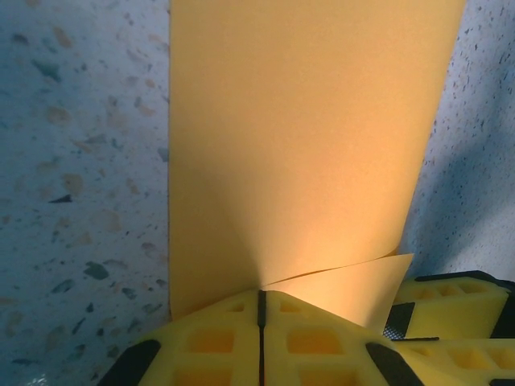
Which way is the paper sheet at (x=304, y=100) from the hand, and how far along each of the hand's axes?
right: 0.4 inches, then up: 2.2 inches, then forward: 0.6 inches
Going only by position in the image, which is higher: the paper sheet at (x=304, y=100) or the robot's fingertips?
the paper sheet at (x=304, y=100)
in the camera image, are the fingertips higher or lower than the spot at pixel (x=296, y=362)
higher
